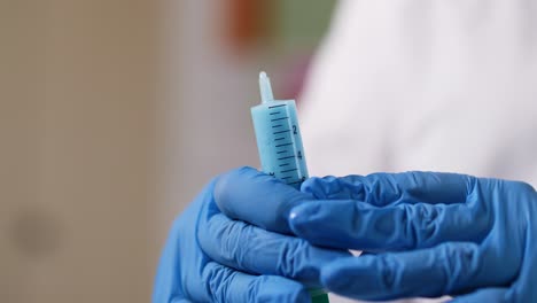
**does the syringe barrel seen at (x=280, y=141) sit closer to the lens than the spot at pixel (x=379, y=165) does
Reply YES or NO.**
YES.

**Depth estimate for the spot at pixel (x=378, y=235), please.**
35.9 centimeters.

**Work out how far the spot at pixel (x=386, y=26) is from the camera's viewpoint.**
50.7 centimeters.

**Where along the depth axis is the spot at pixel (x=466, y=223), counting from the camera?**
36.2 centimeters.

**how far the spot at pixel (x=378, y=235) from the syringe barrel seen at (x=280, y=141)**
5.9 centimeters.

